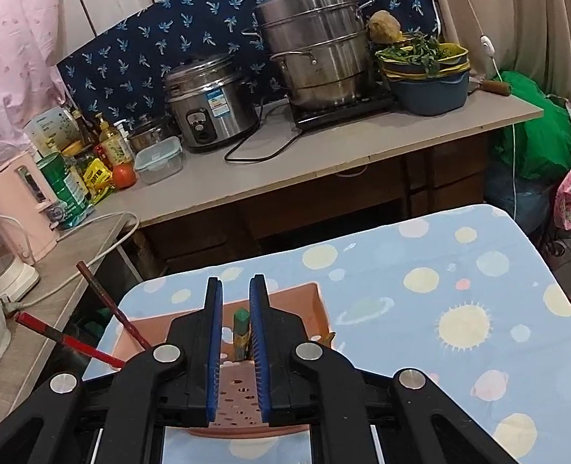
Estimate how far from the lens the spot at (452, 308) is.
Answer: ~13.9 in
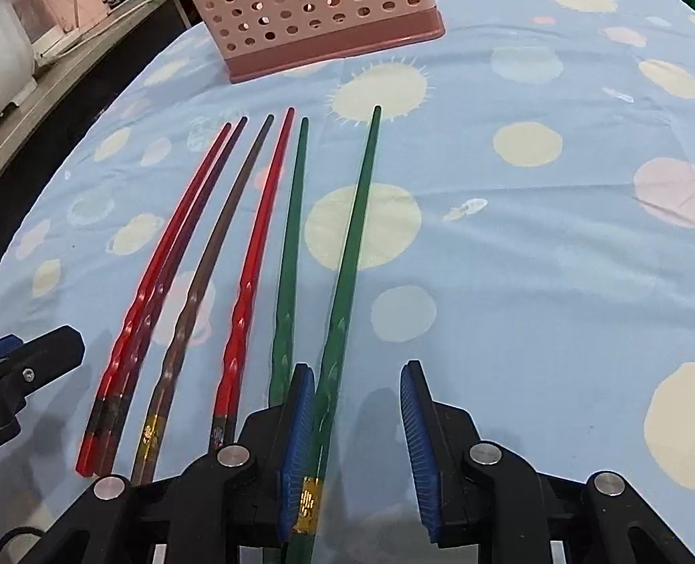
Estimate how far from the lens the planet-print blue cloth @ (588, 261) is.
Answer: ~5.5 in
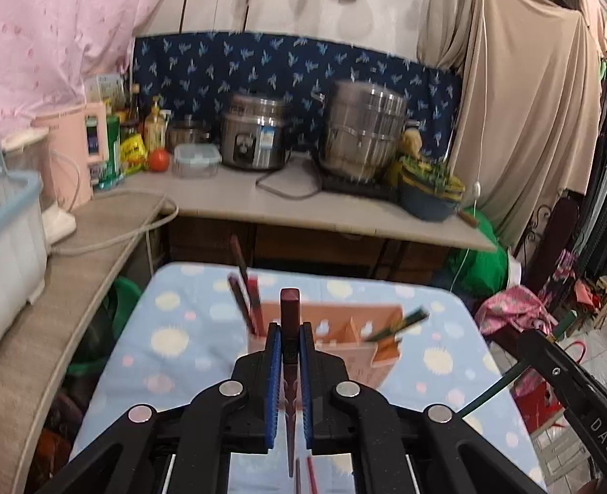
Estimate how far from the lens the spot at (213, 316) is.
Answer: ~18.8 in
